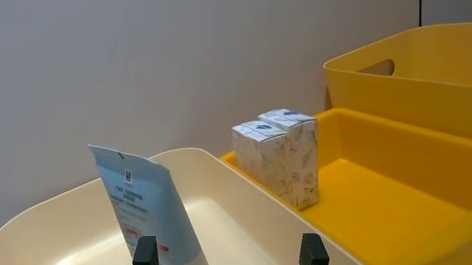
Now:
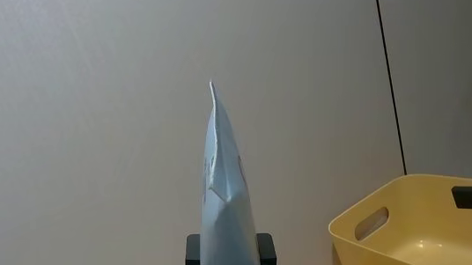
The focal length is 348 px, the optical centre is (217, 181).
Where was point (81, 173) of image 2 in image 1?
out of view
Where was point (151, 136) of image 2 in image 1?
out of view
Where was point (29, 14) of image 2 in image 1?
out of view
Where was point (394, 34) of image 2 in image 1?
out of view
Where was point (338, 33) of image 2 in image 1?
out of view
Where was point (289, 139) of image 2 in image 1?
out of view
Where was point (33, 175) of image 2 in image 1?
out of view
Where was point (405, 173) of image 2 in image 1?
[421, 27]
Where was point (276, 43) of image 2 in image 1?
out of view
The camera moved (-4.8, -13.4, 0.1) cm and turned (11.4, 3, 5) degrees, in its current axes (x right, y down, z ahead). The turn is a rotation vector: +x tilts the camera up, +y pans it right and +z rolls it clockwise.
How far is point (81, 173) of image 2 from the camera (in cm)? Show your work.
Match in image 1: out of view, so can't triangulate
Estimated depth ≈ 34.7 cm
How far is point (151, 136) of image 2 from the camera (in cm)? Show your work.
Match in image 1: out of view, so can't triangulate
Estimated depth ≈ 37.0 cm
